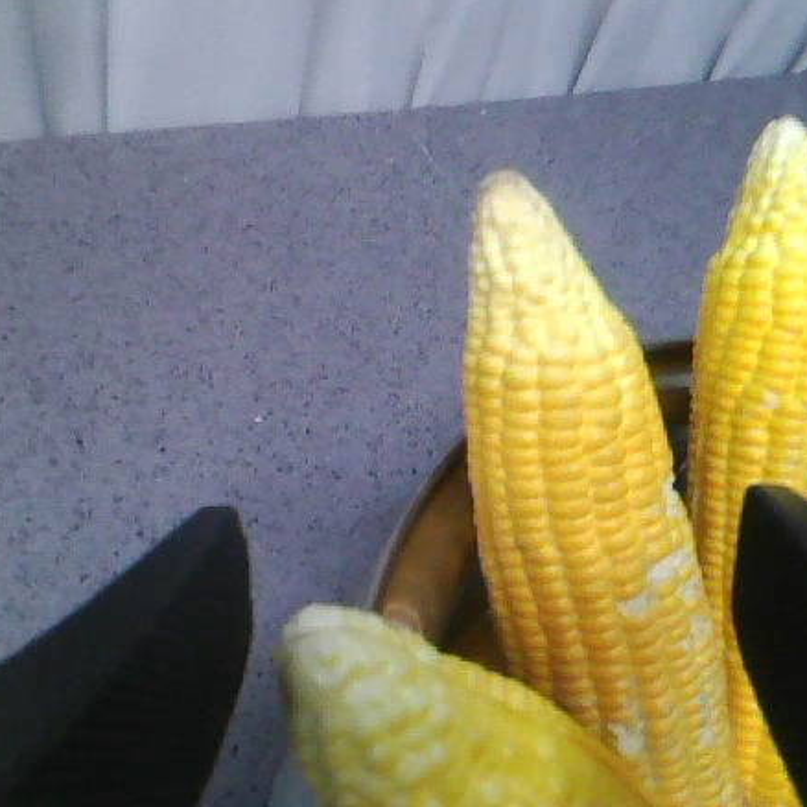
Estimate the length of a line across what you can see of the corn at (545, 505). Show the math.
Actual size ≈ 4.3 cm
Edge pixels: (475, 524), (671, 473)
Size in the image = √((671 - 475)² + (524 - 473)²) = 203 px
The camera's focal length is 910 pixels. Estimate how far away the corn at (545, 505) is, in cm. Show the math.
Depth = focal length × actual size / size in the image = 910 × 4.3 / 203 = 19.3 cm
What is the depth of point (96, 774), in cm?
7.6
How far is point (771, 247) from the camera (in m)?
0.224
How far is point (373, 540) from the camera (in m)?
0.350
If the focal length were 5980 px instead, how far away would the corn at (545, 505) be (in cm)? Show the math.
Depth = focal length × actual size / size in the image = 5980 × 4.3 / 203 = 126.7 cm
